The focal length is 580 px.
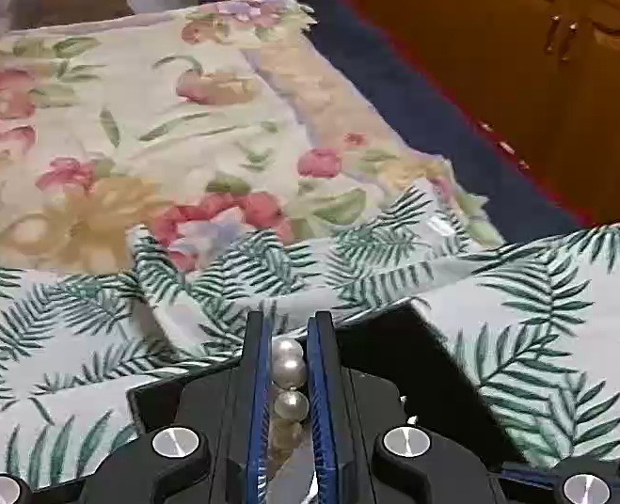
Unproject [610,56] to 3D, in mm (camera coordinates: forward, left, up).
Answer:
(1191, -722, 445)

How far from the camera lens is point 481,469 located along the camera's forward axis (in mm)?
77

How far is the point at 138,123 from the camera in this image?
0.914m

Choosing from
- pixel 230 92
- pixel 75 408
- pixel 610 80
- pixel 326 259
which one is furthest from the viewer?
pixel 610 80

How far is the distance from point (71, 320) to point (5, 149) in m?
0.382

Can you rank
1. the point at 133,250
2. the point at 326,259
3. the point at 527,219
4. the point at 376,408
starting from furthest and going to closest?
1. the point at 527,219
2. the point at 326,259
3. the point at 133,250
4. the point at 376,408

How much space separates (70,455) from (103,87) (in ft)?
2.868

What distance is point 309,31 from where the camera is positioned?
123.0cm

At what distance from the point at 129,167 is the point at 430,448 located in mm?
798

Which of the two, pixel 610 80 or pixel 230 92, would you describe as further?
pixel 610 80

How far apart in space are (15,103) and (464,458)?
3.349 feet

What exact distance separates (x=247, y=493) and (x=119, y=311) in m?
0.573

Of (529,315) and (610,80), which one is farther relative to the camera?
(610,80)

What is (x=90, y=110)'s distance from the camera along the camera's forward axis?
922 mm

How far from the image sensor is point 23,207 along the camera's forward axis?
71.9cm

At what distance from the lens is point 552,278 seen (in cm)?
34.9

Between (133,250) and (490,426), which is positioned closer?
(490,426)

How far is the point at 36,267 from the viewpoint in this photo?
0.643 meters

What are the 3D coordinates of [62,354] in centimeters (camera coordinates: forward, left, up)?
(55.7, 25.4, -11.2)

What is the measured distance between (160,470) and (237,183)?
0.753 metres

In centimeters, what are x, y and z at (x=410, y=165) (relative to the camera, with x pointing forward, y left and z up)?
(89.4, -15.9, 13.3)

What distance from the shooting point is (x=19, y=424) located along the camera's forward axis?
0.775 feet

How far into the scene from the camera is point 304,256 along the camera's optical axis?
0.704 meters
